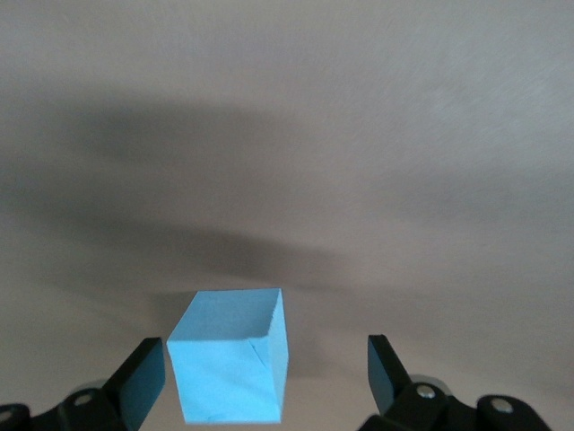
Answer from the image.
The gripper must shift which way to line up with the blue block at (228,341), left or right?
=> left
